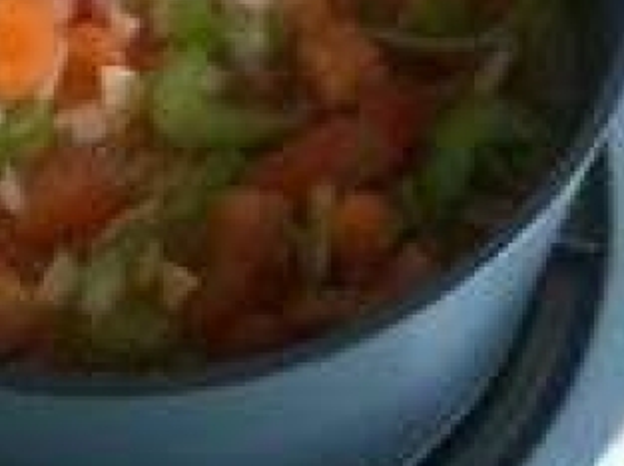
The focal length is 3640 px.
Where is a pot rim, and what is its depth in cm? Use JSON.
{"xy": [246, 365], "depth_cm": 63.8}
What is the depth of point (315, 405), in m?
0.67
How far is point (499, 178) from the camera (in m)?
0.74
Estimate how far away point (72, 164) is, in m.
0.75
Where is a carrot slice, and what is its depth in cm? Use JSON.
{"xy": [8, 44], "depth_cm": 76.5}
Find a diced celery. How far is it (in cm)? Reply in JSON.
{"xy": [206, 108], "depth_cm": 75.5}
